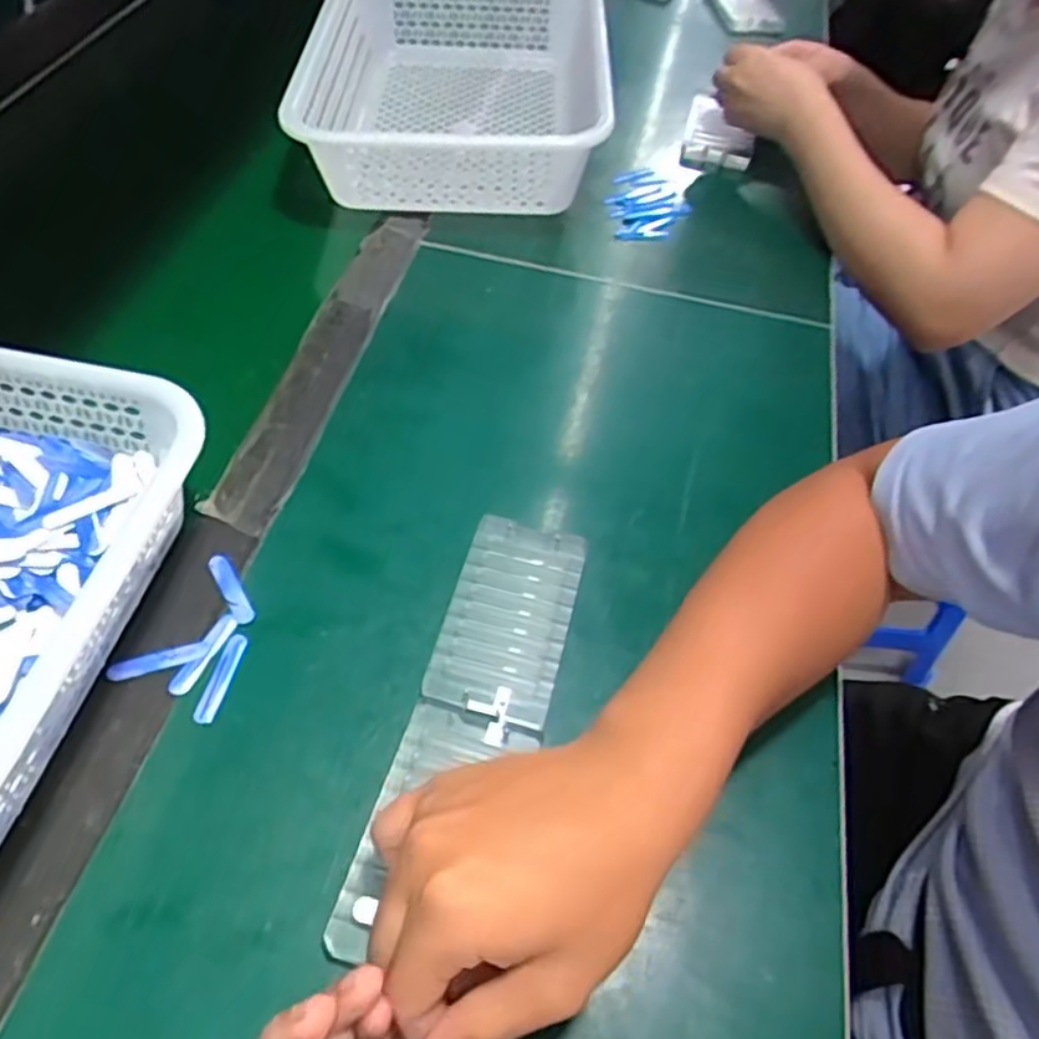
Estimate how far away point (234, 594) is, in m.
0.44
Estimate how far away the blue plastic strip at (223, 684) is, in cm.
41.5
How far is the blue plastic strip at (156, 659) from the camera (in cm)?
41.8
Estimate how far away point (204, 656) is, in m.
0.42
